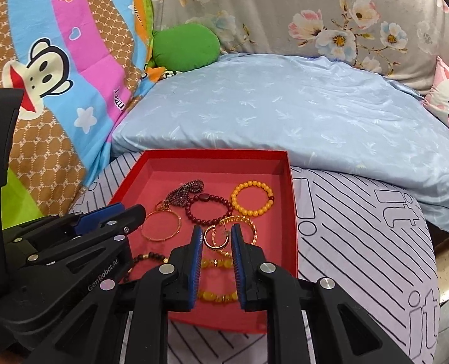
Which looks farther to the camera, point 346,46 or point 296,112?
point 346,46

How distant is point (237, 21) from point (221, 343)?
3.685ft

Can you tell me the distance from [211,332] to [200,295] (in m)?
0.044

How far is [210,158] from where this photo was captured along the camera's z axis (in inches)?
12.13

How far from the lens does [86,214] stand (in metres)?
0.126

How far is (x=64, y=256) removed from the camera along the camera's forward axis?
0.068 m

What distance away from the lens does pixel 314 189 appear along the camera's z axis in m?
0.279

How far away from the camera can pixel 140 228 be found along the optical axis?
259mm

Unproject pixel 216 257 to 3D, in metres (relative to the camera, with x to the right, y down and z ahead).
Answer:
(-0.009, 0.090, 0.220)

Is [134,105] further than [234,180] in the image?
Yes

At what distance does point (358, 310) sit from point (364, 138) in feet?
1.259

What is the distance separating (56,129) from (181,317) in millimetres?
397

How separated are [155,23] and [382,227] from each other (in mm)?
1102

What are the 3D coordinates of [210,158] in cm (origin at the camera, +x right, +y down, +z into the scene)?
(-2.1, -3.7, 30.9)

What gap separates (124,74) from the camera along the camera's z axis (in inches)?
17.48

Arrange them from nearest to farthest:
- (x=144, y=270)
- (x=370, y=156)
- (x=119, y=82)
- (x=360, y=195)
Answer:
(x=144, y=270) < (x=360, y=195) < (x=370, y=156) < (x=119, y=82)

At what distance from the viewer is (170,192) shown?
0.299 m

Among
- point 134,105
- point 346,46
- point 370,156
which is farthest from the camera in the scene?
point 346,46

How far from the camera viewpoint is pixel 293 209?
20.3 centimetres

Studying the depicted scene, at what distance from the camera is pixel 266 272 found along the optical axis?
0.242ft

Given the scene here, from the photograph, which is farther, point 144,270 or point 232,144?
point 232,144

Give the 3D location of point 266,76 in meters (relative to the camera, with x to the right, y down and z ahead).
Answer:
(0.150, -0.371, 0.604)

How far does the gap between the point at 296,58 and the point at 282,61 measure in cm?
9.0
